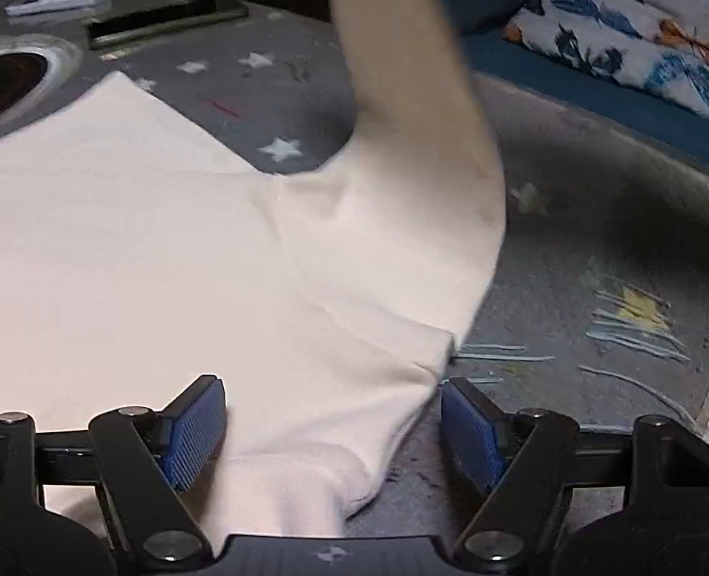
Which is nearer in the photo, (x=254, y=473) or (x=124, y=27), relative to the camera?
(x=254, y=473)

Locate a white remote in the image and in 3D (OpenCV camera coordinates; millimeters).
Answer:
(57,1), at (-384, -366, 568)

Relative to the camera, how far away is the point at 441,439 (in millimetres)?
173

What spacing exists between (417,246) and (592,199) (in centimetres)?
11.5

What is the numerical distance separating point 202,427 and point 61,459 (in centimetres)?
3.8

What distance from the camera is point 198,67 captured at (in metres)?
0.393

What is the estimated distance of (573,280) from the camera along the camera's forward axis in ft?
0.748

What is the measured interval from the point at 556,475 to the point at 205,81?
1.215 feet

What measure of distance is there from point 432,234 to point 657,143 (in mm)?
212

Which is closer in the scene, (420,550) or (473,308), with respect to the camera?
(420,550)

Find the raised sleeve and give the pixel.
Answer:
(406,81)

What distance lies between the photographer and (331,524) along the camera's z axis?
0.456 feet

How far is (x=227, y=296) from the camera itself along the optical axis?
0.681 ft

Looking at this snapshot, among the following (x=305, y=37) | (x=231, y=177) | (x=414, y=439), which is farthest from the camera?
(x=305, y=37)

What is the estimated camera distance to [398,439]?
165 mm

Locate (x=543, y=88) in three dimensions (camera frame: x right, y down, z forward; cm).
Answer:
(42.2, -43.6, 111.9)

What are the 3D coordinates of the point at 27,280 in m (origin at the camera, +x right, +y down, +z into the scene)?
(-0.143, -0.001, 0.212)

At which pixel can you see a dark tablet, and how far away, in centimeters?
(165, 18), 47.3 centimeters

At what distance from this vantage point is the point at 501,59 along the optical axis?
3.990 ft

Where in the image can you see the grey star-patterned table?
(613, 252)

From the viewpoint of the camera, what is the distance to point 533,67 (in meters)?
1.194
